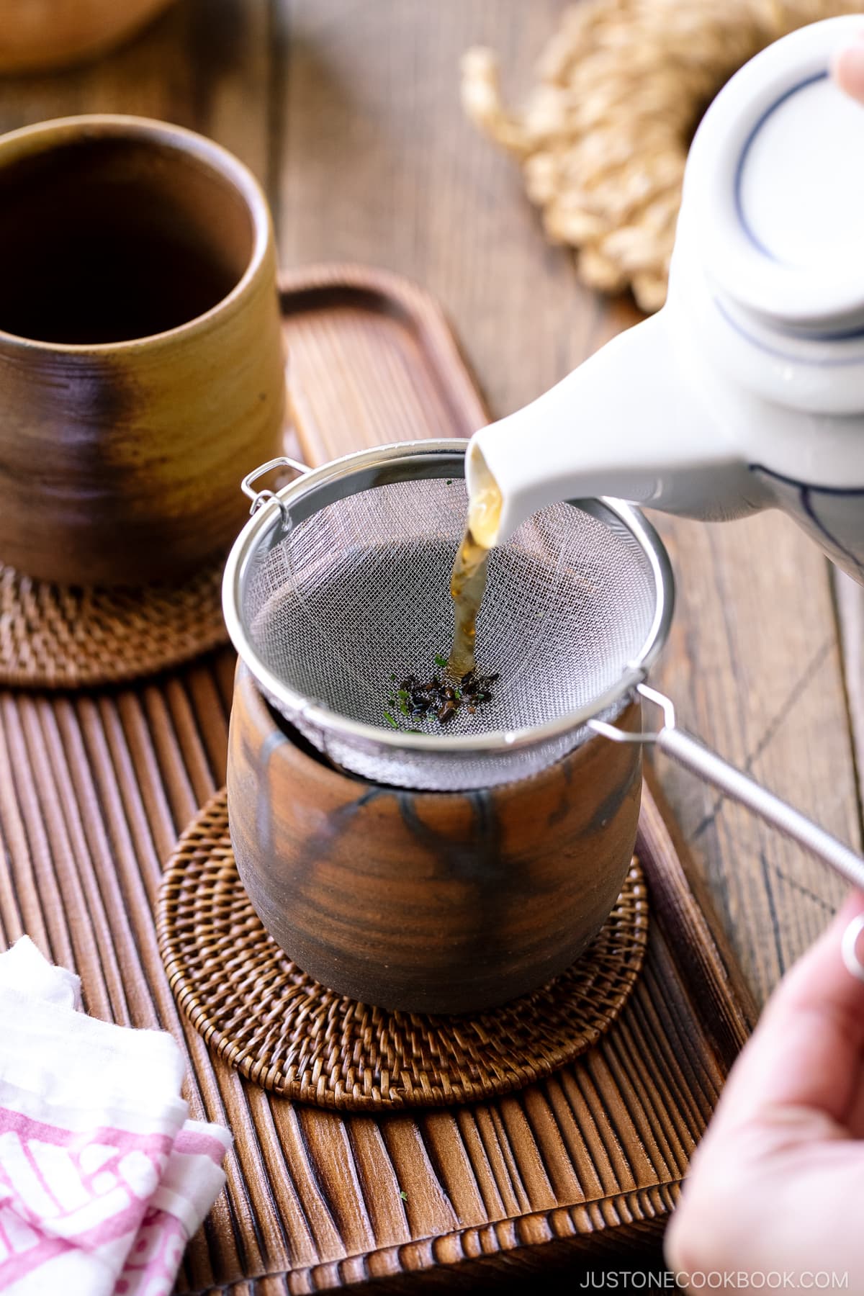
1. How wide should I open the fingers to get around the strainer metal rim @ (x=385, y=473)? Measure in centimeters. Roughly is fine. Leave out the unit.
9
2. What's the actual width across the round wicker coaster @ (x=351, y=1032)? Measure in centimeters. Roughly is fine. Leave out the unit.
9
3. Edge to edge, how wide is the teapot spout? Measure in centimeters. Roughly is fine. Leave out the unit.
3
